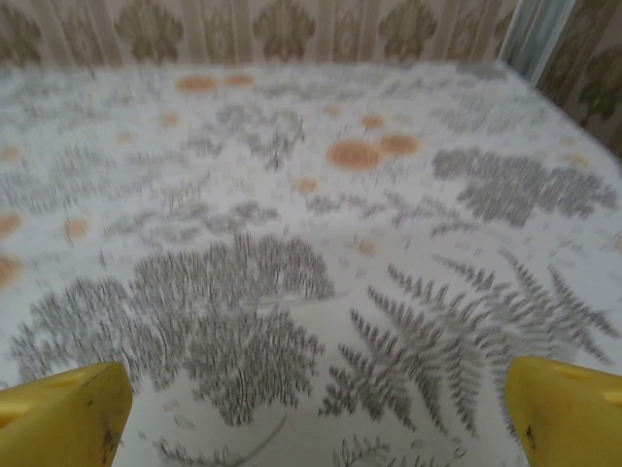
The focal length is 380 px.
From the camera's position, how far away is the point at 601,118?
37.1cm

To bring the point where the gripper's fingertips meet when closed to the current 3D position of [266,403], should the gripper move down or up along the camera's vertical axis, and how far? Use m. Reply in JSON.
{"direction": "down", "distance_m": 0.037}

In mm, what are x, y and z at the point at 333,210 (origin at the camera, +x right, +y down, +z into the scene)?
(13, -15, 247)

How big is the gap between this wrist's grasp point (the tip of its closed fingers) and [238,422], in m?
0.082

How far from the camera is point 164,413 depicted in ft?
0.514

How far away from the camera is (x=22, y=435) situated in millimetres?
62

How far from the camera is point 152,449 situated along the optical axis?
5.78 inches

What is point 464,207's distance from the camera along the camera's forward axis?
0.255 metres

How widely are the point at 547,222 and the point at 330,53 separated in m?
0.308

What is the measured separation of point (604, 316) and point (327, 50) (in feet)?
1.230

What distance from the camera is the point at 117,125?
0.308 meters

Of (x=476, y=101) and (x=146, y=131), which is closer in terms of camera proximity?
(x=146, y=131)

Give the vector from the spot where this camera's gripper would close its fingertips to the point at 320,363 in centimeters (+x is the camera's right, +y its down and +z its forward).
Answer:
(0.2, 2.4, 8.2)

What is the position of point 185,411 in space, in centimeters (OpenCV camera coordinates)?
(-5.4, 7.4, 15.8)

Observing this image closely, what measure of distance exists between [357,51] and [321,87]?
0.353 ft

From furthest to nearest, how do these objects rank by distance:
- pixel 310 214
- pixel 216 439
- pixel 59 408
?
pixel 310 214 > pixel 216 439 > pixel 59 408

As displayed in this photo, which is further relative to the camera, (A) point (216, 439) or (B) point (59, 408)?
(A) point (216, 439)

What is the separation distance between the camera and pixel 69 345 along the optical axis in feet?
0.574

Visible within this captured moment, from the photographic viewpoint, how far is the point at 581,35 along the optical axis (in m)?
0.390

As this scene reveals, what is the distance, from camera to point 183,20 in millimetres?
395

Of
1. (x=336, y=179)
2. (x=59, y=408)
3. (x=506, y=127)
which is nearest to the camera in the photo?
(x=59, y=408)

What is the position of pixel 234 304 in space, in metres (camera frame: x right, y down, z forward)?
(-0.041, 0.036, 0.195)

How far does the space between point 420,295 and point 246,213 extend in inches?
4.59

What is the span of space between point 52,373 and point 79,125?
0.715 ft

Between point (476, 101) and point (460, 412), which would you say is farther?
point (476, 101)

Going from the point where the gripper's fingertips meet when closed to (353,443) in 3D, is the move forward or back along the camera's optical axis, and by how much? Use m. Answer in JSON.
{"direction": "forward", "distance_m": 0.058}

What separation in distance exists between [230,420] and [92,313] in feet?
0.296
